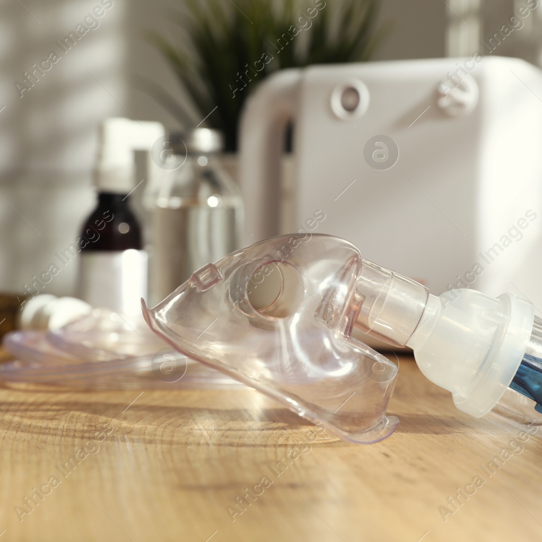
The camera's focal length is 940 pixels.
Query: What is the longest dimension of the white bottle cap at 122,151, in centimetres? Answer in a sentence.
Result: The estimated length of the white bottle cap at 122,151 is 4.9 centimetres.
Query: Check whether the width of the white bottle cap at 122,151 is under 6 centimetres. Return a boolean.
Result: true
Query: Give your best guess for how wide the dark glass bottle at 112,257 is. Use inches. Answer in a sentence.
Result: To fit around the dark glass bottle at 112,257, the fingers should spread 1.7 inches.
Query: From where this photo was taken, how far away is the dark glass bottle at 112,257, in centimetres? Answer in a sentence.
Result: Along the camera's viewing axis, the dark glass bottle at 112,257 is 57.7 centimetres out.
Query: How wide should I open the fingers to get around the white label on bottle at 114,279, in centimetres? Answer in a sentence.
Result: The white label on bottle at 114,279 is roughly 4.2 centimetres across.
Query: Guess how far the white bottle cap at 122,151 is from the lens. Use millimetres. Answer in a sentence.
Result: From the viewpoint of this photo, the white bottle cap at 122,151 is 592 millimetres away.
